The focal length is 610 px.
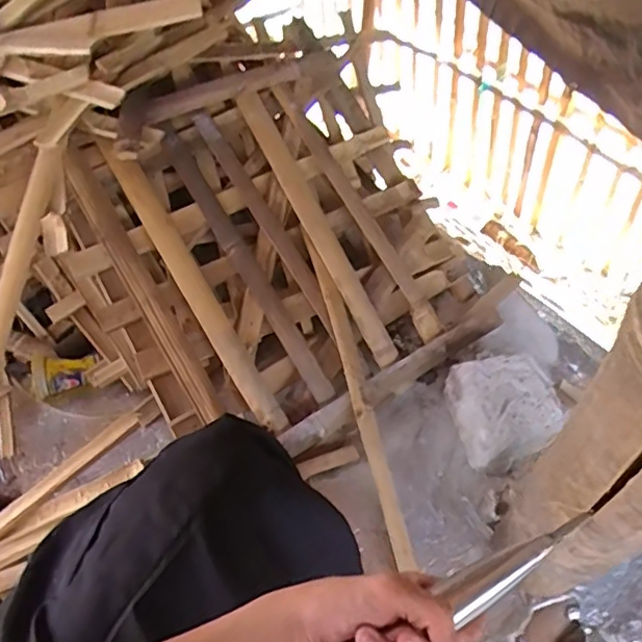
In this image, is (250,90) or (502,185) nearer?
(250,90)

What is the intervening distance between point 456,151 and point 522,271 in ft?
1.842

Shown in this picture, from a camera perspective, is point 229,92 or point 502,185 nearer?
point 229,92

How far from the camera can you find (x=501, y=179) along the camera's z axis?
193.7 centimetres

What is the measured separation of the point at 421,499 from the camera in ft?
2.492

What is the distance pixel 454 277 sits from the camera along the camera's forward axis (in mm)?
933

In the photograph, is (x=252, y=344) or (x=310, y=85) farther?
(x=310, y=85)

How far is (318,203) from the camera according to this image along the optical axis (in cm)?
90.6

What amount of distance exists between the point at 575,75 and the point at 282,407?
1.052 metres

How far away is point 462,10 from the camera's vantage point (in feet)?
5.585

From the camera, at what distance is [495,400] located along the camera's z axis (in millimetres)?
752

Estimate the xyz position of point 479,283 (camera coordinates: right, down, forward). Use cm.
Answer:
(25.5, -6.1, 98.2)

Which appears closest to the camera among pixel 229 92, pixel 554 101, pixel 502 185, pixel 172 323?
pixel 172 323

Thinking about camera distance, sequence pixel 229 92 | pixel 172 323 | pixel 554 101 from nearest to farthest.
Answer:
pixel 172 323, pixel 229 92, pixel 554 101

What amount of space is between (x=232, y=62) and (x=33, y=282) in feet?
1.477

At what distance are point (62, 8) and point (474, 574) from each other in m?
0.861

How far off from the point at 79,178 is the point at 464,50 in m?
1.404

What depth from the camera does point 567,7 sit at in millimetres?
1232

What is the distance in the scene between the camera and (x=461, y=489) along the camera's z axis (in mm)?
773

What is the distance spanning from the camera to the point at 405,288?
888 millimetres

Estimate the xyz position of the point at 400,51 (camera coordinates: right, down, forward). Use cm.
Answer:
(27.2, -92.7, 208.2)

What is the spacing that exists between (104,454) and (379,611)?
0.494 m

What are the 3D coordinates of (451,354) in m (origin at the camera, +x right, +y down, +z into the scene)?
(0.183, 0.047, 0.858)
